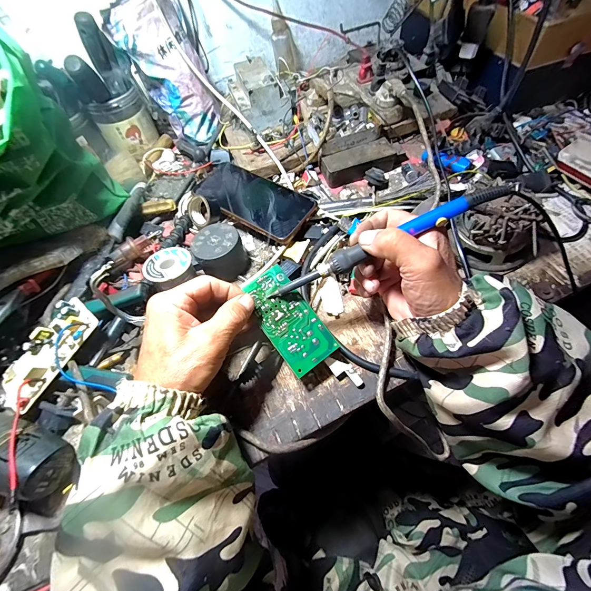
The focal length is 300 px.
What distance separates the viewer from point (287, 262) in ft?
1.204

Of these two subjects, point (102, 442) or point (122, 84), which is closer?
point (102, 442)

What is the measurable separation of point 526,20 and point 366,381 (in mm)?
531

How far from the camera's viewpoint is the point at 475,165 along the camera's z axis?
42.9cm

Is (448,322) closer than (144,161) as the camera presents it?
Yes

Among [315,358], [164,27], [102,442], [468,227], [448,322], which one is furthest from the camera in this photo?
[164,27]

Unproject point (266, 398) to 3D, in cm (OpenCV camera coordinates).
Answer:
(-2.9, 10.4, 30.4)

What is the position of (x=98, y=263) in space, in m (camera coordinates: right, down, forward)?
(-0.237, -0.039, 0.362)

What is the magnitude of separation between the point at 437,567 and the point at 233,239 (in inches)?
18.94

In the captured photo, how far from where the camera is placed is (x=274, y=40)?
0.523m

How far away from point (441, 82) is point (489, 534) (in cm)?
69.1

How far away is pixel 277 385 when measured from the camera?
1.014 feet

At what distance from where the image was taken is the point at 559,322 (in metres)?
0.257

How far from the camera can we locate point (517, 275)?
0.348 m

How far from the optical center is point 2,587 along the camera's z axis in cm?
25.0

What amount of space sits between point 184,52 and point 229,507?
541 mm

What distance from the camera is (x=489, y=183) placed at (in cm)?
34.3

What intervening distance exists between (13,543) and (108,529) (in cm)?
15.1

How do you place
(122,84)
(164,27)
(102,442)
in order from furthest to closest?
(122,84), (164,27), (102,442)

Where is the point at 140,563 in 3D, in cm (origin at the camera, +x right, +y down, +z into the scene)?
(-10.1, 17.6, 19.8)

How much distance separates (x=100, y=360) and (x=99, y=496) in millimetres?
174

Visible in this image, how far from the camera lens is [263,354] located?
328 mm

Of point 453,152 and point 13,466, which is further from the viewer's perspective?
point 453,152
